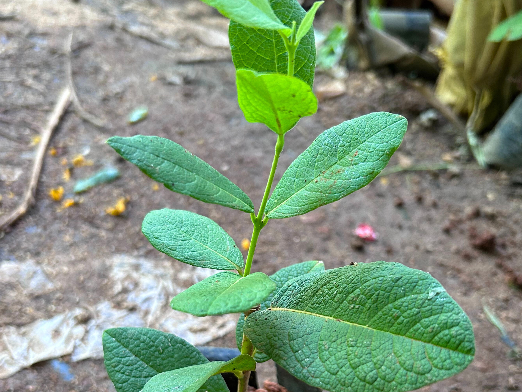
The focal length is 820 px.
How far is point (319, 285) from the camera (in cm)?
37.6
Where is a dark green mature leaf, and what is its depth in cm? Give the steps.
Pixel: (364, 331)
Edges: (245, 325), (473, 336)
Apparent span = √((473 - 245)² + (336 - 325)²) = 228 px
Physical span ≈ 9.8 cm
Distance = focal length · physical span / apparent span = 820 · 9.8 / 228 = 35.2 cm
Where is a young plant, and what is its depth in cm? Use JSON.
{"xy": [294, 299], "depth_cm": 38.5}
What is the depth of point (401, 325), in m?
0.35
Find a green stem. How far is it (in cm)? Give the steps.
Pixel: (262, 207)
Edges: (243, 276), (281, 135)
Apparent span = √((281 - 243)² + (276 - 135)²) = 146 px
Physical span ≈ 6.8 cm
Distance = focal length · physical span / apparent span = 820 · 6.8 / 146 = 38.2 cm
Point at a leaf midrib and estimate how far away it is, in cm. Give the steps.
Pixel: (368, 328)
Edges: (268, 308), (471, 356)
Apparent span = √((471 - 268)² + (356 - 308)²) = 209 px
Physical span ≈ 9.5 cm
Distance = focal length · physical span / apparent span = 820 · 9.5 / 209 = 37.3 cm
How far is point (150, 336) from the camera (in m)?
0.41
